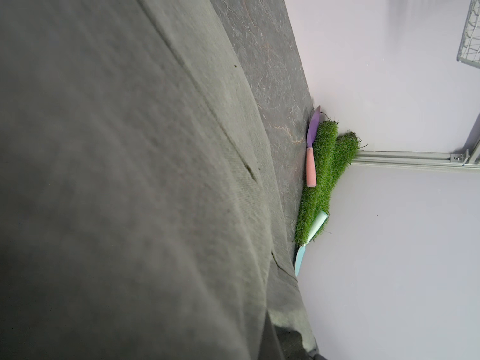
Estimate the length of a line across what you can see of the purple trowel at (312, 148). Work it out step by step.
Actual size ≈ 19.0 cm
Opposite edges: (310, 187), (314, 113)
Apparent size = sqrt((314 - 310)^2 + (187 - 113)^2) = 74 px
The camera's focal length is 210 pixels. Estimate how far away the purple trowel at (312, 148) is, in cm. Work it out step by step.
Distance = focal length * actual size / apparent size = 210 * 19.0 / 74 = 53.9 cm
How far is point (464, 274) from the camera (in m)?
0.540
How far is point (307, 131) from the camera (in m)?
0.590
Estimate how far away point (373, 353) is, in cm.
57.1
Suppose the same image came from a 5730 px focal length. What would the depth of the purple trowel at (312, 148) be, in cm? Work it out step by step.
Distance = focal length * actual size / apparent size = 5730 * 19.0 / 74 = 1471.2 cm
